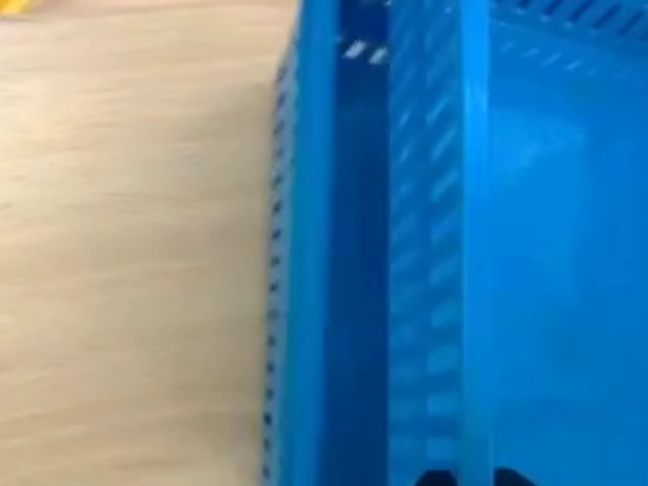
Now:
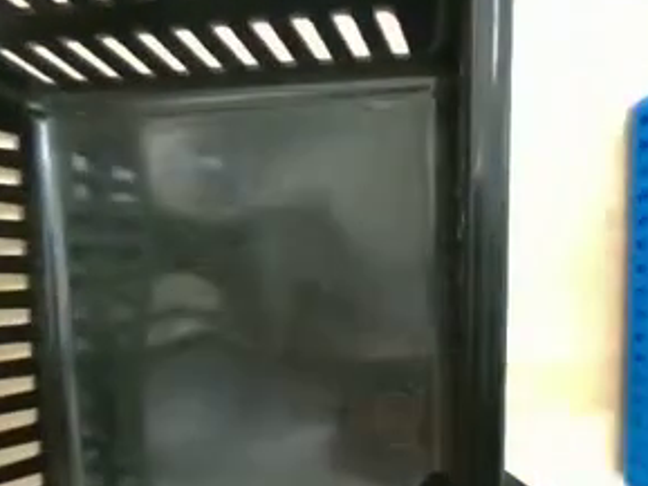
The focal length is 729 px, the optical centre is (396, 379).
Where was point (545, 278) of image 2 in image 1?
hidden
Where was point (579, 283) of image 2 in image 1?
hidden
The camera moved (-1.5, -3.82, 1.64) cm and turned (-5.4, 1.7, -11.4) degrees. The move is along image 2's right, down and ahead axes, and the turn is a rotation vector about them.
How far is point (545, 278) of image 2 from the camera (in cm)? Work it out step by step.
In image 1: hidden, so can't triangulate
Depth ~ 21.5 cm
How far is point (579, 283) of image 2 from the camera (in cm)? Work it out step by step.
In image 1: hidden, so can't triangulate
Depth ~ 22.1 cm
